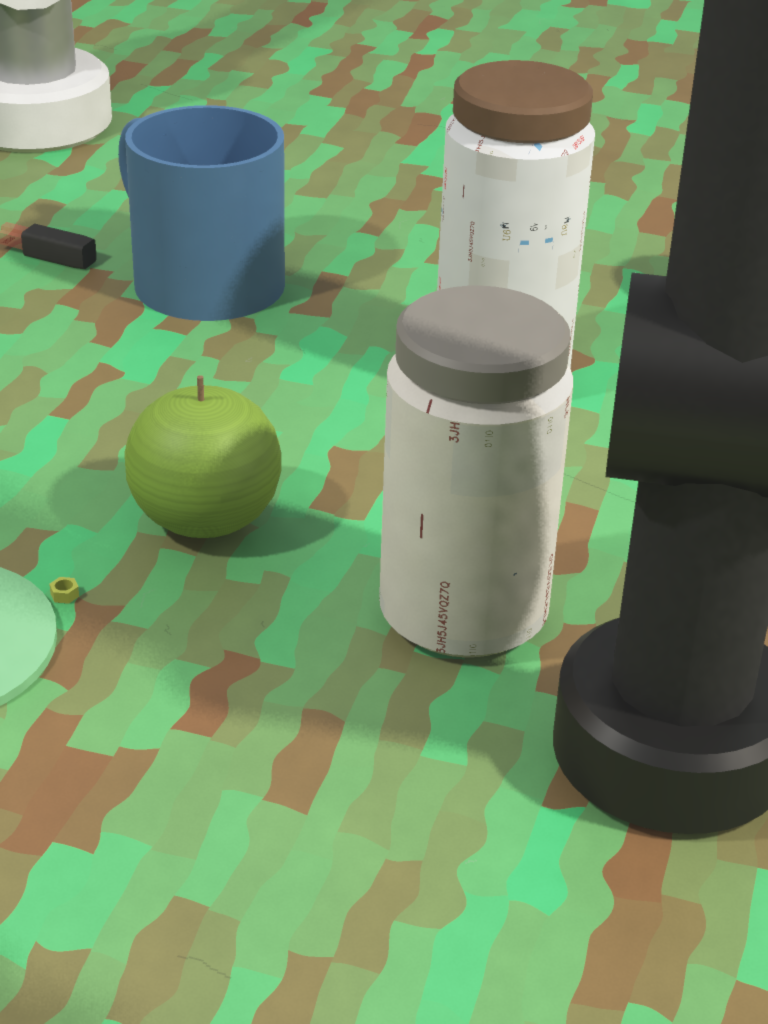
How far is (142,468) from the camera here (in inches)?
25.69

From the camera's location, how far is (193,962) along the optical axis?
0.507m

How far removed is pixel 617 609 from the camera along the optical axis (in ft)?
2.136

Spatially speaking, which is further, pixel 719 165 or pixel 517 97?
pixel 517 97

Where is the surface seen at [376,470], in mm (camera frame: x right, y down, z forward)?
(-3, -18, 724)

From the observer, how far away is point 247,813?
0.557 meters

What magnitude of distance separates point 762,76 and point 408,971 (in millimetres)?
272

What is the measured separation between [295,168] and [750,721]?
52.9 cm

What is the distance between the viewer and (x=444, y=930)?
0.520 m

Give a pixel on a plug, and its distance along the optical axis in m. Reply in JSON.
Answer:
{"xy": [50, 244], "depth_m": 0.864}

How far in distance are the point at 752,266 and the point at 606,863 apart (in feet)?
0.655

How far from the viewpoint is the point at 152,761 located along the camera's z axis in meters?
0.576

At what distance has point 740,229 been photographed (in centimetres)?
45.4

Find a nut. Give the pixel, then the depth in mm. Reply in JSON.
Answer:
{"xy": [66, 586], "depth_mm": 650}

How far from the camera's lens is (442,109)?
1054 millimetres

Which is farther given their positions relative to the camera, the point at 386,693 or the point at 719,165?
the point at 386,693

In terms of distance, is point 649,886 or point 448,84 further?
point 448,84

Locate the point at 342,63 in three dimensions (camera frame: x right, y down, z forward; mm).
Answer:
(-27, -292, 1113)

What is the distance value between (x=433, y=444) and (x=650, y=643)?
99mm
